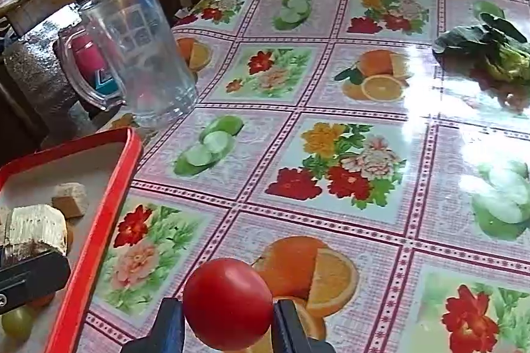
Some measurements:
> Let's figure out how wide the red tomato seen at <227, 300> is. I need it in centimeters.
around 2.8 centimeters
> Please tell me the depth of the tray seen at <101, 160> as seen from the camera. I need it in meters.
around 0.361 meters
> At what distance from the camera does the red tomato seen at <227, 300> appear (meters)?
around 0.110 meters
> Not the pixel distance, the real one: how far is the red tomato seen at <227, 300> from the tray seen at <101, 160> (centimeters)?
around 29.1 centimeters
